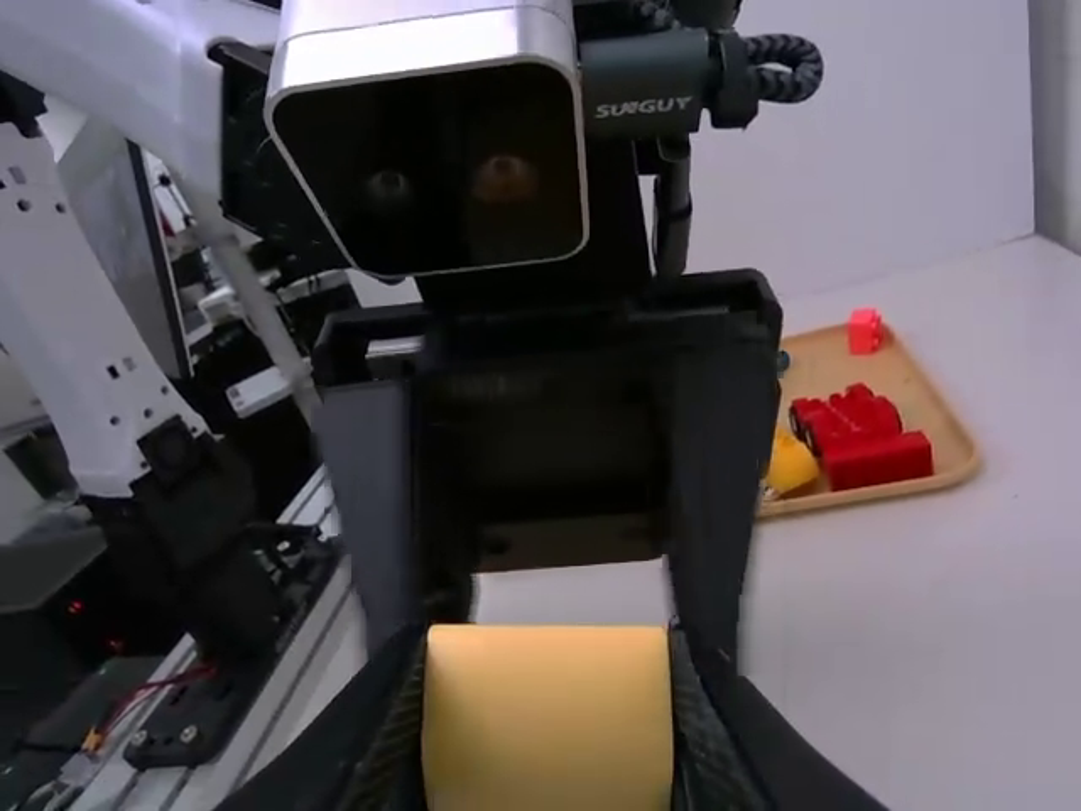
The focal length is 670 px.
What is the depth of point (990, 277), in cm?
65.6
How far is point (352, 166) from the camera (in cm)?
10.2
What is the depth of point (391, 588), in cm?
11.1
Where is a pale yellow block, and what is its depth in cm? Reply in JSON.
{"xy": [546, 718], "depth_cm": 8.2}
